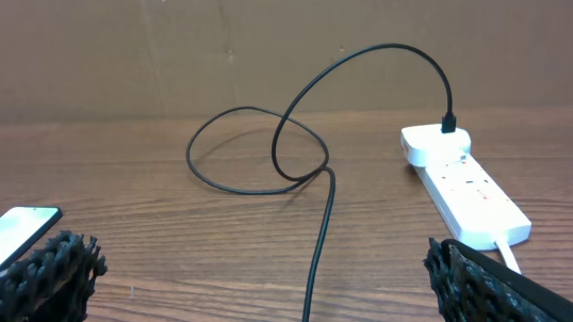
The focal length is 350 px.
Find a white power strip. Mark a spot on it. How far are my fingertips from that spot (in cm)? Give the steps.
Where the fingertips would meet: pixel (267, 255), depth ~ 9.5 cm
White power strip: pixel (488, 224), depth ~ 30.6 cm
Ahead = object depth - fingertip depth = 30.6 - 9.5 = 21.1 cm
Right of the fingertips ~ 19.7 cm
Down from the fingertips ~ 5.1 cm
Distance = sqrt(ahead**2 + right**2 + down**2) = sqrt(21.1**2 + 19.7**2 + 5.1**2) = 29.3 cm
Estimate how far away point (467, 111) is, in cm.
56.8
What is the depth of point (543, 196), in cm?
36.6
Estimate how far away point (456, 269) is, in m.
0.085
